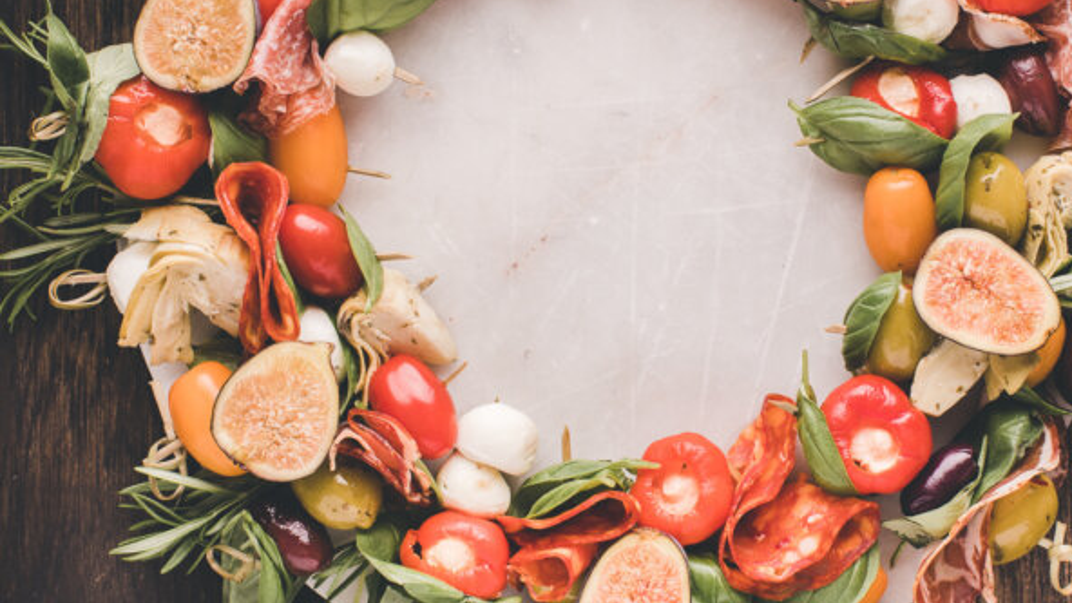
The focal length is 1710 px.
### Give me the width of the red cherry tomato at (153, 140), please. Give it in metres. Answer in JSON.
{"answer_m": 0.031}

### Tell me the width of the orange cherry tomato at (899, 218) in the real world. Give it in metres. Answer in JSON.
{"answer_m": 0.020}

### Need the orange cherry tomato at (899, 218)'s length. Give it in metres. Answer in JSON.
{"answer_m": 0.030}

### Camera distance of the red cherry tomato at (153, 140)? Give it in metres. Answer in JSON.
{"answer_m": 0.476}

